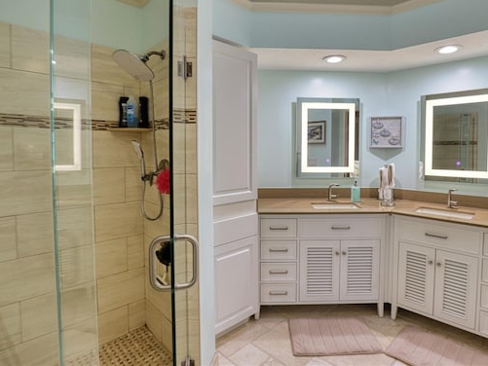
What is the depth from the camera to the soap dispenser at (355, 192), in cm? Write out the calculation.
Edge pixels: (355, 180), (355, 202)
Actual size parallel to the image plane ≈ 22.5 cm
Apparent size = 202 − 180 = 22 px
Focal length ≈ 260 px
Distance = focal length × actual size ÷ apparent size = 260 × 22.5 ÷ 22 = 265.9 cm
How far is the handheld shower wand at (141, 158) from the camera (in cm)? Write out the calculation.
Edge pixels: (132, 140), (143, 180)
Actual size parallel to the image plane ≈ 25.2 cm
Apparent size = √((143 − 132)² + (180 − 140)²) = 41 px
Distance = focal length × actual size ÷ apparent size = 260 × 25.2 ÷ 41 = 159.8 cm
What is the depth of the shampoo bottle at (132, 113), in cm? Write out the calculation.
Edge pixels: (131, 96), (131, 127)
Actual size parallel to the image plane ≈ 18.9 cm
Apparent size = 127 − 96 = 31 px
Distance = focal length × actual size ÷ apparent size = 260 × 18.9 ÷ 31 = 158.5 cm
